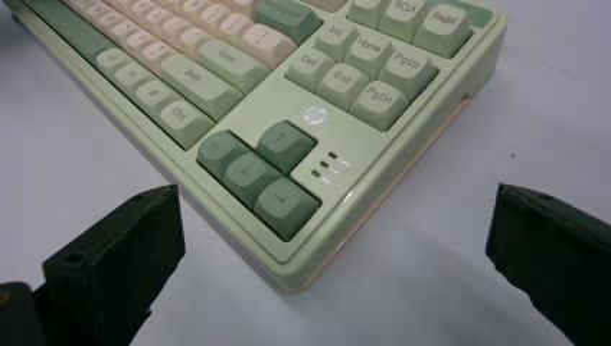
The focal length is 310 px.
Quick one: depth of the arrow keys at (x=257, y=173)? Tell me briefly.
Seen from the camera, the arrow keys at (x=257, y=173) lies at a depth of 0.117 meters.
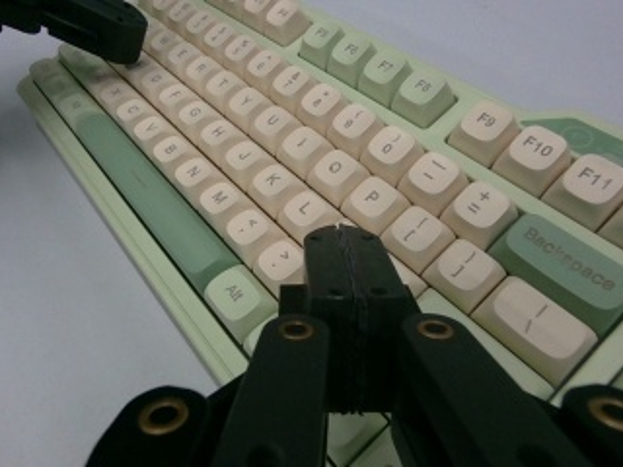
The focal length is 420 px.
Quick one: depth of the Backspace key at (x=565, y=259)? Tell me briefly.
Seen from the camera, the Backspace key at (x=565, y=259) lies at a depth of 0.119 meters.
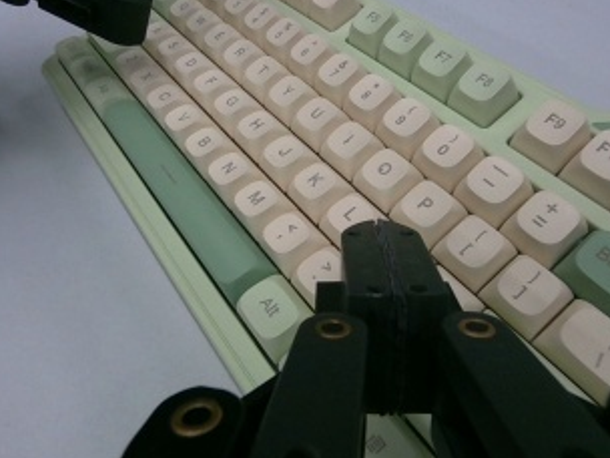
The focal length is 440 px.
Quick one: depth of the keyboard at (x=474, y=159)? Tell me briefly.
Seen from the camera, the keyboard at (x=474, y=159) lies at a depth of 0.133 meters.
